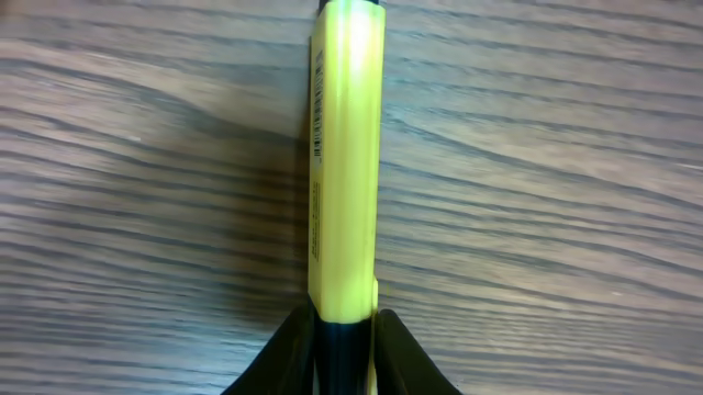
[INFO] extra camera distance pixel (417, 134) compared to the marker at (346, 165): 3 centimeters.
[INFO] estimated 3D distance, the marker at (346, 165) to pixel (417, 134): 4 centimeters.
[INFO] depth of pixel (473, 327): 12 centimeters.
[INFO] lens-to-pixel (68, 42) distance: 9 centimeters.
[INFO] camera-to-pixel (137, 114) distance: 10 centimeters.
[INFO] more distant of pixel (617, 288) / pixel (130, 269): Pixel (617, 288).
